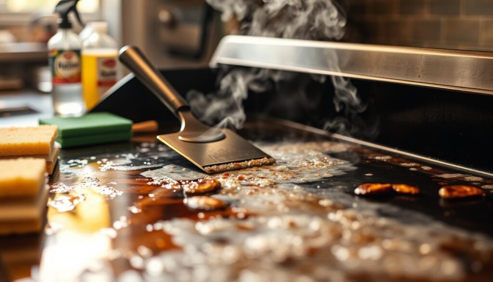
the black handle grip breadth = 0.026 meters
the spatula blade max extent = 0.142 meters
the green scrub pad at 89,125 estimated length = 0.125 meters
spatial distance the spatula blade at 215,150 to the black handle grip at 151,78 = 0.164 meters
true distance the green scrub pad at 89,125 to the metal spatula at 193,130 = 0.149 meters
